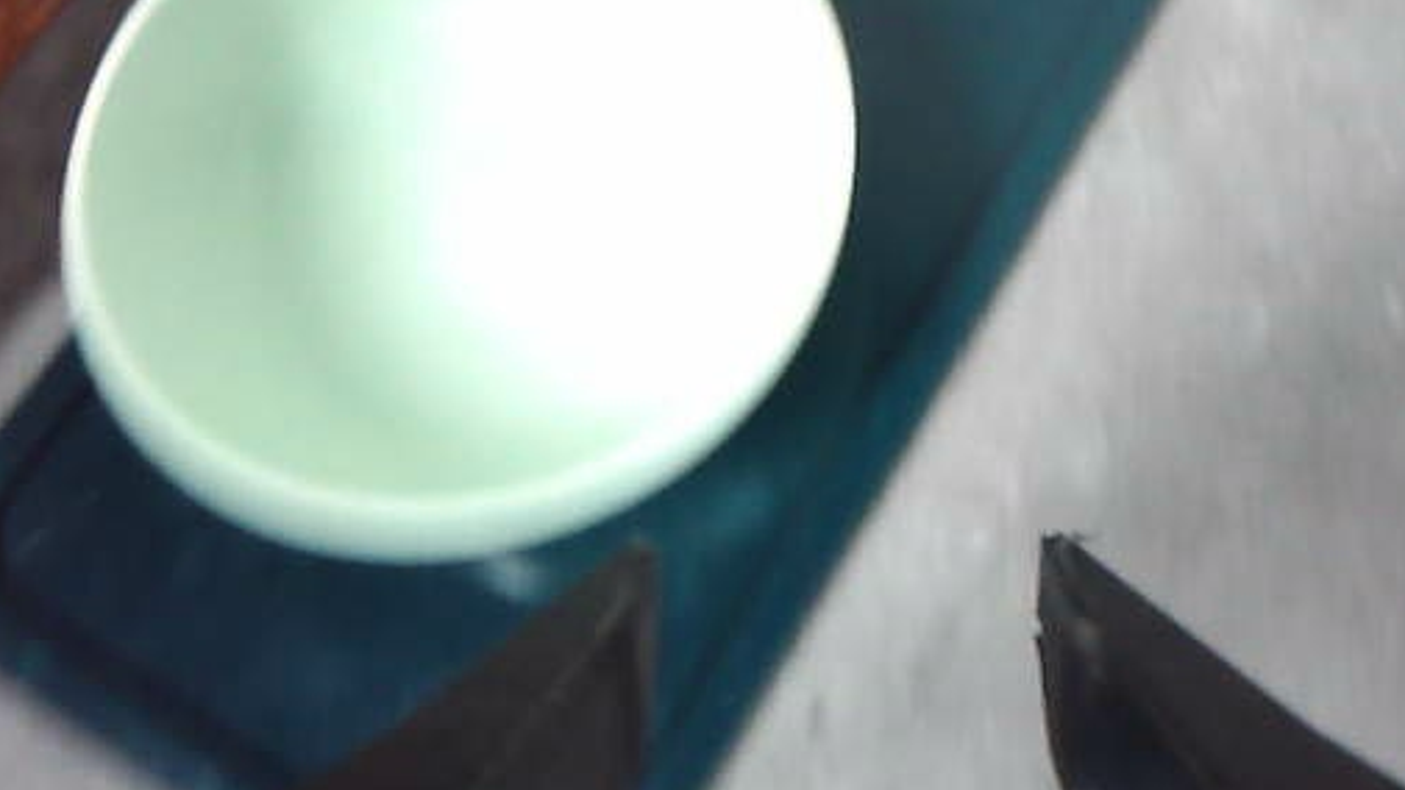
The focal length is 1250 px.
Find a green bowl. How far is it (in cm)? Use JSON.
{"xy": [463, 159], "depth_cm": 26.7}
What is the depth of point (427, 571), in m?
0.251
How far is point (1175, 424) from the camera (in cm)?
25.6
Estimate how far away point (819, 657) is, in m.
0.246
